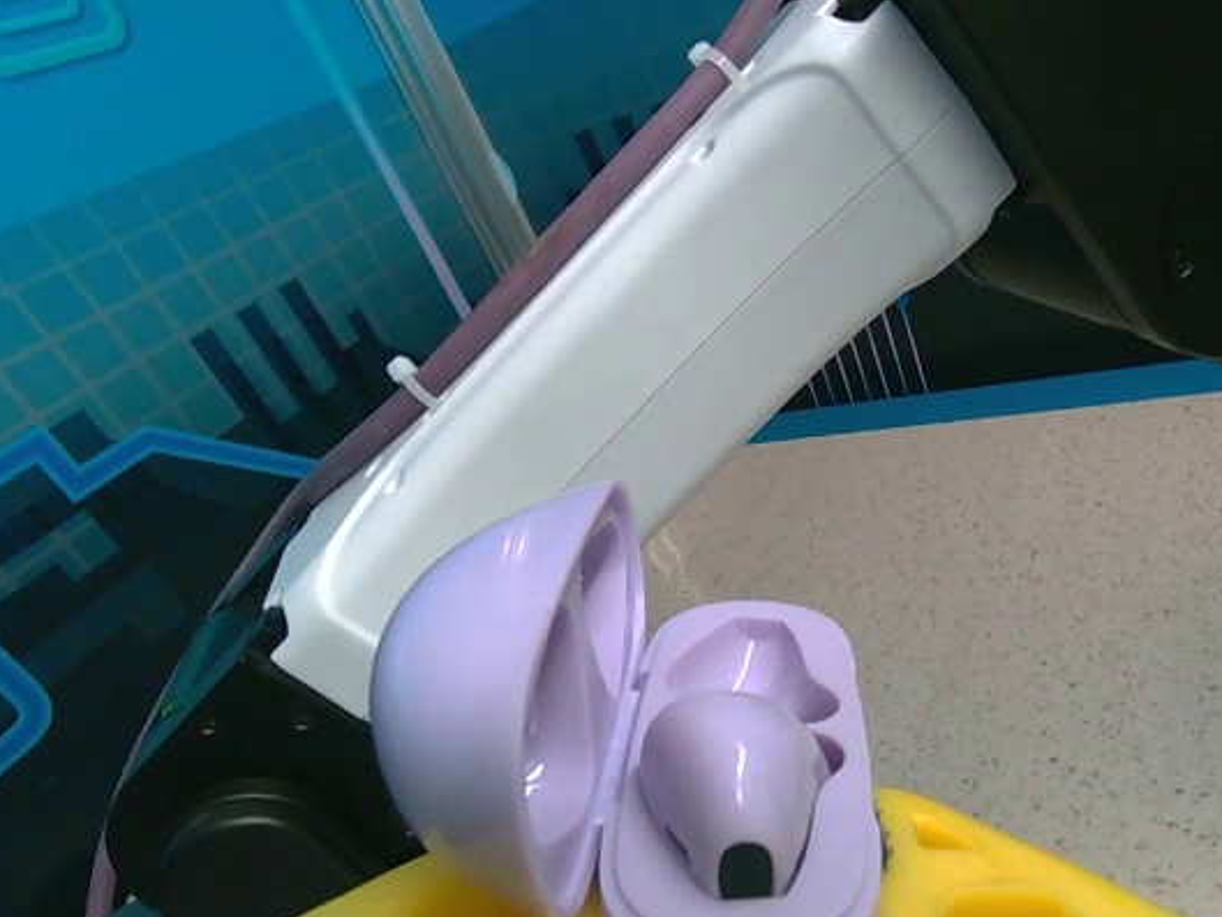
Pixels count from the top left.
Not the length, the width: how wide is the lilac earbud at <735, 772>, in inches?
In reality, the lilac earbud at <735, 772> is 0.5 inches wide.

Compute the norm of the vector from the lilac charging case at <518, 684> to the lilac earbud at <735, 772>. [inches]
The actual distance between the lilac charging case at <518, 684> and the lilac earbud at <735, 772> is close to 0.6 inches.

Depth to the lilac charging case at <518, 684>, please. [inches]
The camera sees the lilac charging case at <518, 684> at a depth of 2.3 inches.

